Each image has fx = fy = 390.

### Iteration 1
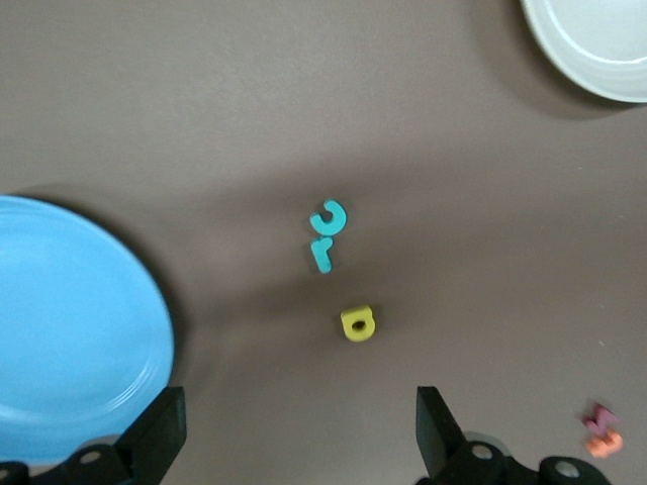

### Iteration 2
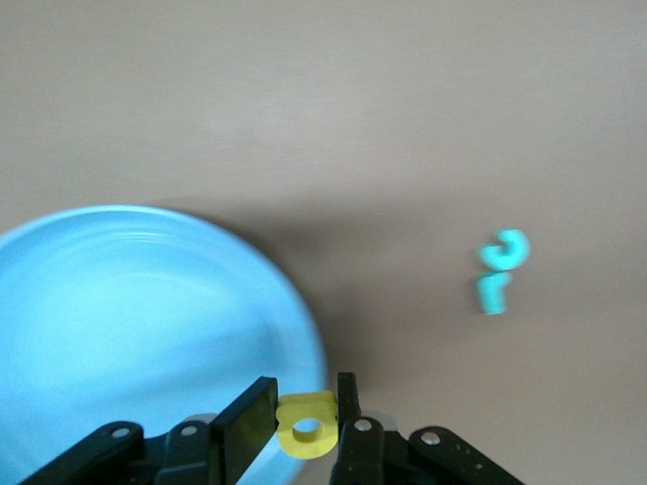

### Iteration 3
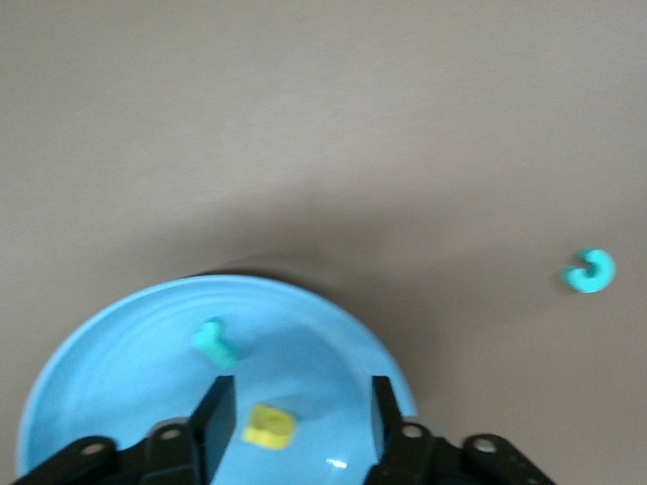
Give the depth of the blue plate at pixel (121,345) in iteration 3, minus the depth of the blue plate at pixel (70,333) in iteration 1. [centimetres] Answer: -8.0 centimetres
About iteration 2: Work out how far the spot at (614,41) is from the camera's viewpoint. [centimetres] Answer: around 22.5 centimetres
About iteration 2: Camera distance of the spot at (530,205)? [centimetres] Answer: around 23.7 centimetres
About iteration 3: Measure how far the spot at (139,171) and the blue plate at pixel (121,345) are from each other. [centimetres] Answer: around 8.9 centimetres
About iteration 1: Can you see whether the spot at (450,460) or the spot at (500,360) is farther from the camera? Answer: the spot at (500,360)
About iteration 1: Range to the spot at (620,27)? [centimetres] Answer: around 26.3 centimetres
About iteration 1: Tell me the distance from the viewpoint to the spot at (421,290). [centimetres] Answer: around 30.6 centimetres
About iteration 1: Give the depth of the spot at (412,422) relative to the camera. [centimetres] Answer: around 34.0 centimetres
